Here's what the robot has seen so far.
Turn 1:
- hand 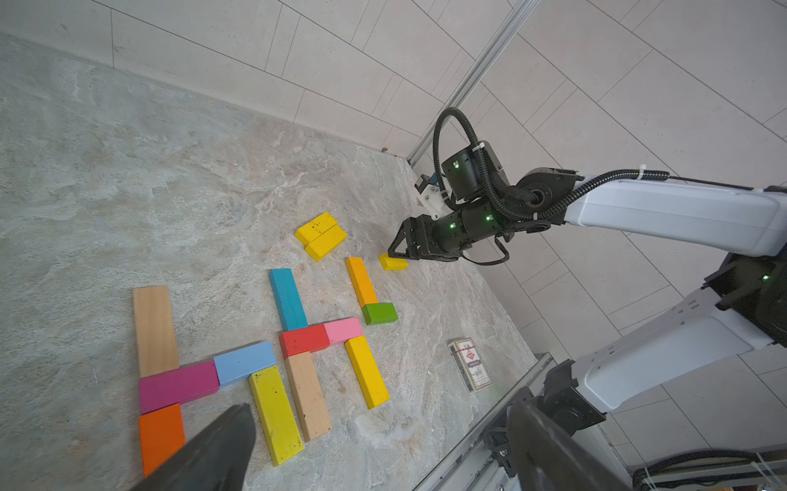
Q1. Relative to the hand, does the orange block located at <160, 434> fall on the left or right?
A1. left

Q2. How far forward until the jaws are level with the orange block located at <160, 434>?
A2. 8.2 cm

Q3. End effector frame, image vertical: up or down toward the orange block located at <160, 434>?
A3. down

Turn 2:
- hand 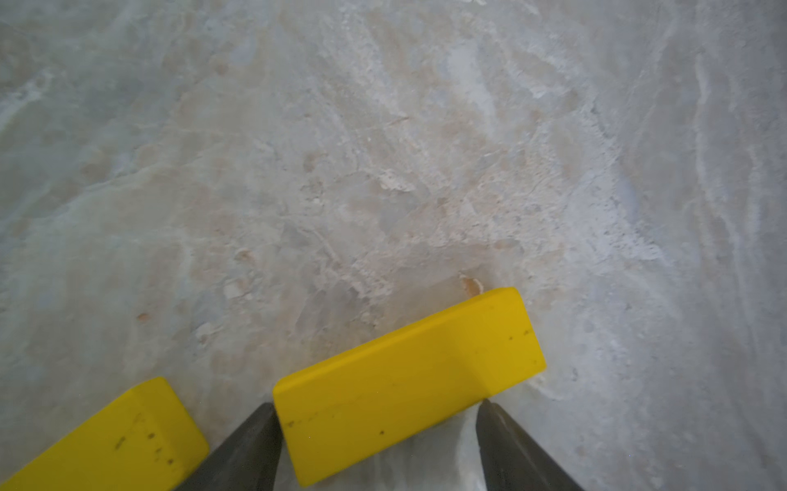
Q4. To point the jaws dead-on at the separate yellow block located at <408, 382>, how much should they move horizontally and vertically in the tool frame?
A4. 0.8 cm to the right, 1.5 cm up

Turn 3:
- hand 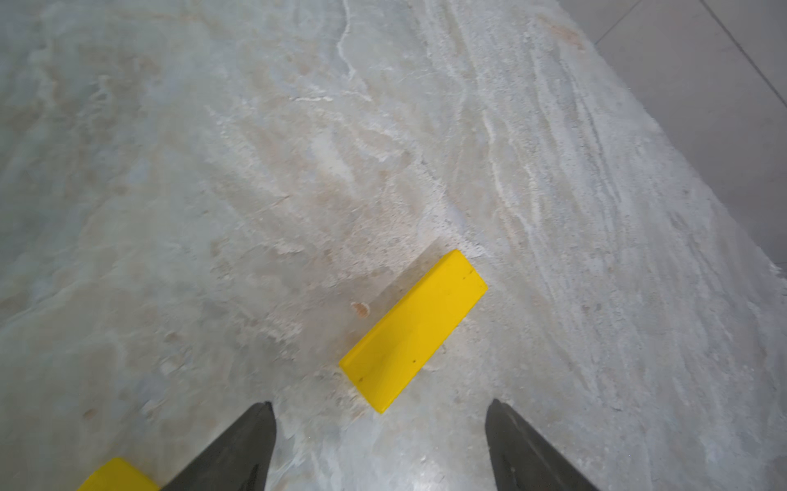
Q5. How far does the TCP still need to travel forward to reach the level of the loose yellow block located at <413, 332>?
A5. 5.3 cm

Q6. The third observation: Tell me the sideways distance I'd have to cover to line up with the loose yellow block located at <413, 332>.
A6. 1.7 cm to the right

